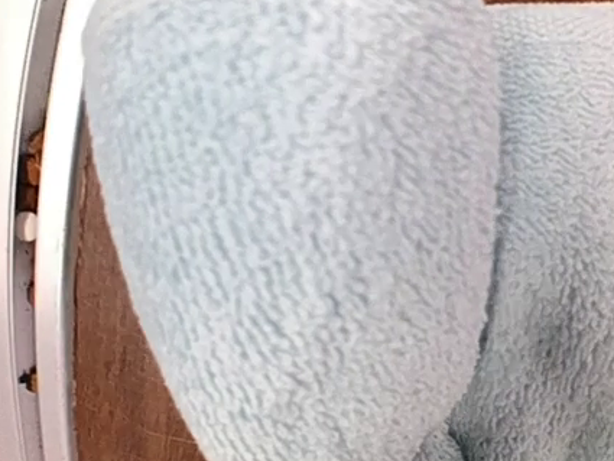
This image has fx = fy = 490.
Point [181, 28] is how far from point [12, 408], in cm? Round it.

Going straight from point [12, 408] to point [181, 28] covers 14 cm.

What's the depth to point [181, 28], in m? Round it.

From the lens, point [181, 28] is about 0.05 m away.

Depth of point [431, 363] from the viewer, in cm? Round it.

In this image, the depth of point [431, 363] is roughly 6 cm.

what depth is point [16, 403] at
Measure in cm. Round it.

Point [16, 403] has a depth from the camera of 13 cm.

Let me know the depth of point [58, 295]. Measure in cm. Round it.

Looking through the camera, point [58, 295] is about 11 cm away.

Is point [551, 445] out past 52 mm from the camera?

Yes

